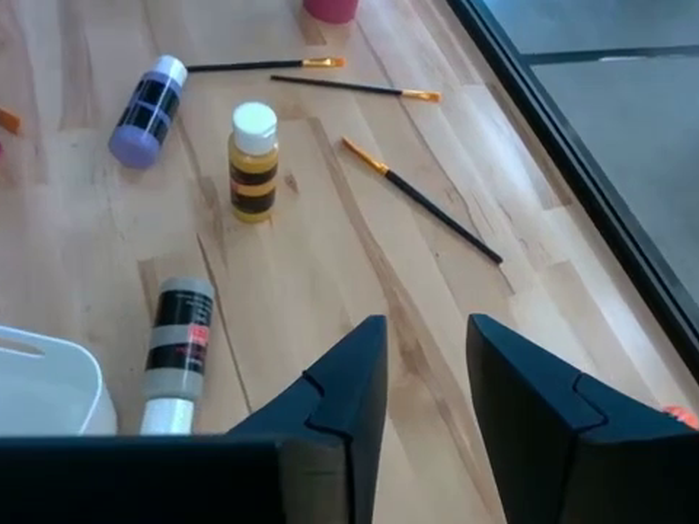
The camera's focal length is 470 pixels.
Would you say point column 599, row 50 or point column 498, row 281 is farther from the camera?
point column 599, row 50
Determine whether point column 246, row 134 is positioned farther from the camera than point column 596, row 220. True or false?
false
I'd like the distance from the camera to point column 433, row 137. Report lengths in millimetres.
464 mm
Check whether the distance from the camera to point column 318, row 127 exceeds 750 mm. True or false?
false
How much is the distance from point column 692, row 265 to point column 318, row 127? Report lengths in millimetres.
1719 mm
